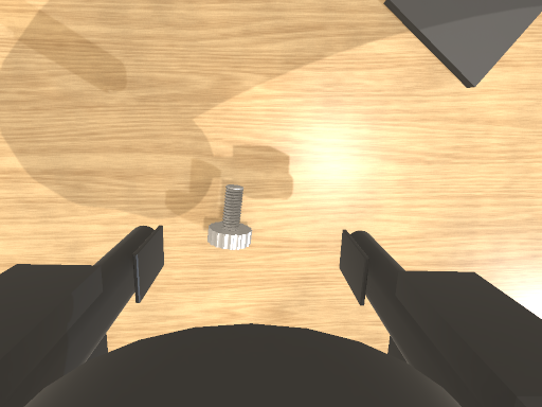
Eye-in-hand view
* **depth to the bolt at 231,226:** 224 millimeters
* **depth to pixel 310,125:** 230 millimeters
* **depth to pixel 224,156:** 231 millimeters
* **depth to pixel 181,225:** 241 millimeters
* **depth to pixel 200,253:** 247 millimeters
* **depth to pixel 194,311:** 258 millimeters
